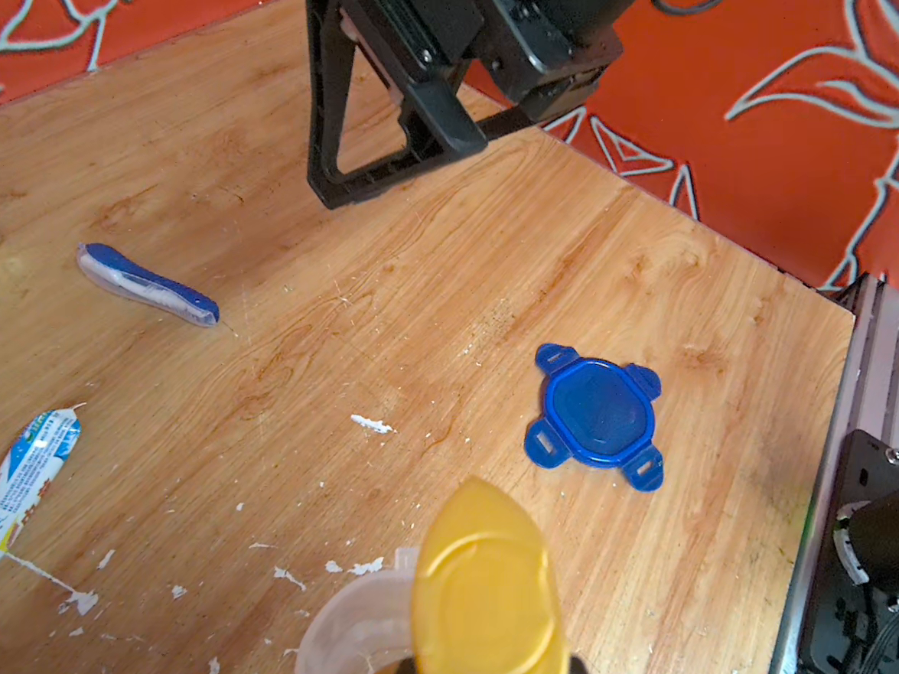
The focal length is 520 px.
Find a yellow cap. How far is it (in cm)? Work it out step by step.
Location: (491, 649)
Edges: (416, 656), (561, 626)
Size in the image = √((561 - 416)² + (656 - 626)²) = 148 px
Real size ≈ 2.3 cm
Depth = focal length × real size / size in the image = 520 × 2.3 / 148 = 8.1 cm
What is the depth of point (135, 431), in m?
0.32
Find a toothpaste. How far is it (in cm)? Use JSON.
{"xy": [42, 448], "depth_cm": 28.5}
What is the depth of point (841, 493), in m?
0.39
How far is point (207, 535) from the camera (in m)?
0.30
